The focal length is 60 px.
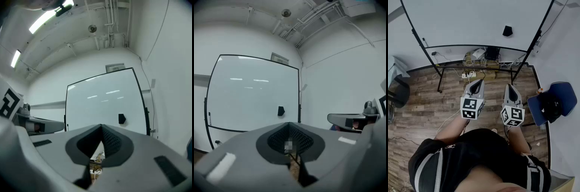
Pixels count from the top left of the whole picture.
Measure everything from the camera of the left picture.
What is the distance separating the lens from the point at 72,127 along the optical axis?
797 millimetres

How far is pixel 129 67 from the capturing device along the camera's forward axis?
111.8 centimetres

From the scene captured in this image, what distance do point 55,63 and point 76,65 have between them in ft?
4.350

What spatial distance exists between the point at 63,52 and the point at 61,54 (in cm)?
13.0

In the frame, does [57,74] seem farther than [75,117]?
Yes

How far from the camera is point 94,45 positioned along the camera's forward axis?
1.505 meters

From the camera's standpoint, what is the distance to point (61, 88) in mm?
1473

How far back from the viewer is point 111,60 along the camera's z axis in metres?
1.300

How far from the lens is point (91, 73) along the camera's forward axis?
133.5 centimetres

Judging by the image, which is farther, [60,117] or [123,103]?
[60,117]

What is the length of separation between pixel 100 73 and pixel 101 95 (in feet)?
2.478

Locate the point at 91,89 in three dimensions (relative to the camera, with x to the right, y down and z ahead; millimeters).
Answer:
(-75, -97, 833)

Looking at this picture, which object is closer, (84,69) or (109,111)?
(109,111)

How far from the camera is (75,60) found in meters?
1.672

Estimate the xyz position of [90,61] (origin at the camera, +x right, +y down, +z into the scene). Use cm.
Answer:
(-18.2, -97.7, 147.7)

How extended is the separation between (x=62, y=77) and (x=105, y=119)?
5.733 ft

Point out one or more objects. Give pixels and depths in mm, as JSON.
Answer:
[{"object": "eraser", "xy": [122, 118], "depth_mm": 541}]

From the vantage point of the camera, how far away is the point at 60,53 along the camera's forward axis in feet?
5.269
